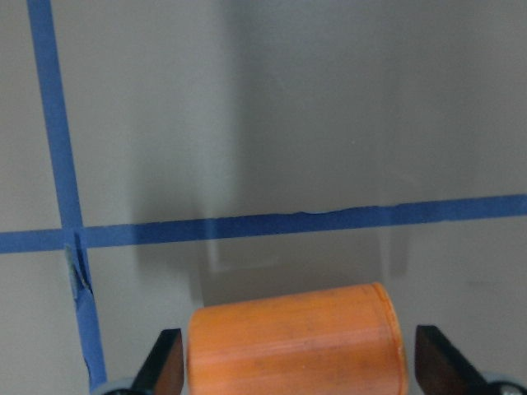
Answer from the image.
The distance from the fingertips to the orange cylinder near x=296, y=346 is 0.6 inches.
